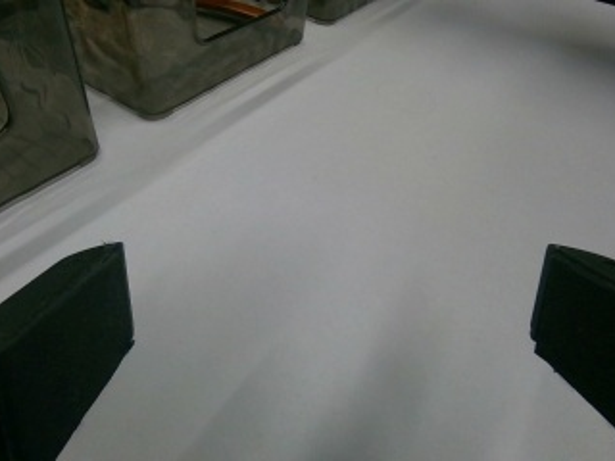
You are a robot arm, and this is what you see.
Query: how much behind the surface at (204, 352) is the surface at (258, 264)
(Unit: centimeters) No need to be exact.
Result: 3 centimeters
Query: Does the surface at (137, 25) appear deeper in the image than the surface at (143, 325)?
Result: Yep
Query: The surface at (560, 385) is how far from the surface at (204, 352), in centimeters? No need to be exact.
Result: 13 centimeters
Query: How far does the surface at (564, 415) lie from the point of view of this shot, in centimeters? No need to be exact.
Result: 15 centimeters
